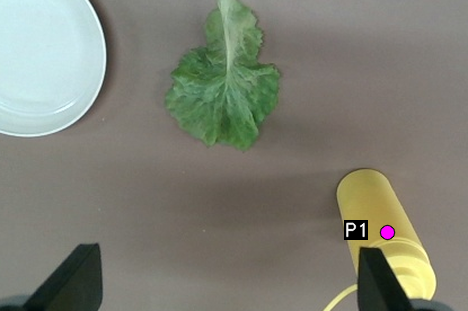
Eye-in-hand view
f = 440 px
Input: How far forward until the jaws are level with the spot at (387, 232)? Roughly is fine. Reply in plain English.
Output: Along the gripper's pointing direction, the spot at (387, 232) lies ahead of the fingertips by 204 millimeters.
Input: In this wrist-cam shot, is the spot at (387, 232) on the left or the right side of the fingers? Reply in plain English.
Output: In the photo, the spot at (387, 232) is found to the right of the gripper.
